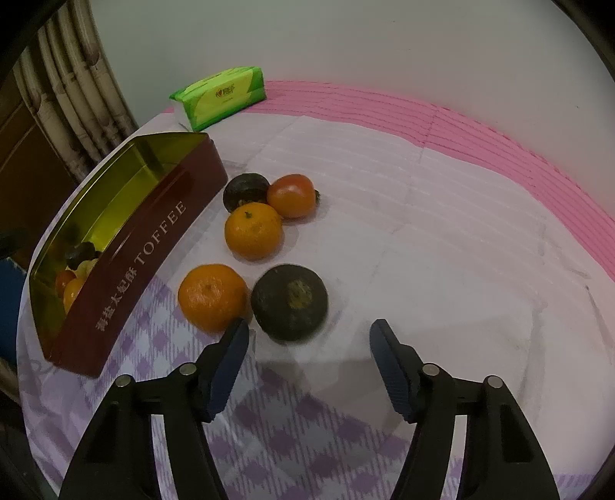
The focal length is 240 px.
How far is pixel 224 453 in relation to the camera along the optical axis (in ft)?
0.308

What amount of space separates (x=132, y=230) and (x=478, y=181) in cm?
29.3

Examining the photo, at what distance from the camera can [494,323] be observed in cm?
11.4

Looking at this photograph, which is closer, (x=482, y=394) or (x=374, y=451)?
(x=482, y=394)

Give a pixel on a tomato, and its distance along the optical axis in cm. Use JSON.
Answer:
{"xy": [292, 195], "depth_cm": 15.2}

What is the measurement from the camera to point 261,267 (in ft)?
0.504

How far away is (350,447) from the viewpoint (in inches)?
3.67

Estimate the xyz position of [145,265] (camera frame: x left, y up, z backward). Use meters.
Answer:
(0.125, -0.002, -0.150)

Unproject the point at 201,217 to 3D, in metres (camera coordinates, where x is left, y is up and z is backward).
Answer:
(0.093, 0.040, -0.186)

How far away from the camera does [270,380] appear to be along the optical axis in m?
0.116

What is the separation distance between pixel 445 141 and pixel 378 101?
0.406 feet

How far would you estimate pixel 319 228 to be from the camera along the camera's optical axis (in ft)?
0.541

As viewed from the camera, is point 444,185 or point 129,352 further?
point 444,185

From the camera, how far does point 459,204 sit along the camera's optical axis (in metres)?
0.164

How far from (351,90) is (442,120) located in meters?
0.152

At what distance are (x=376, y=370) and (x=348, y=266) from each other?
6.6cm

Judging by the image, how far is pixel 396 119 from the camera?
0.242 meters

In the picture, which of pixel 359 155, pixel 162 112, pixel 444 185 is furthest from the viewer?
pixel 162 112
